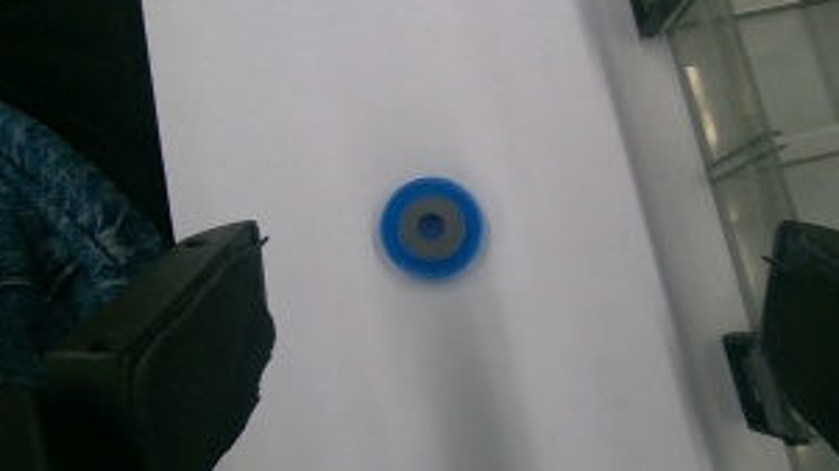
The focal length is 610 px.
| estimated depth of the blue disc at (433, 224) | 18 cm |
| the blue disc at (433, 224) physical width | 3 cm |
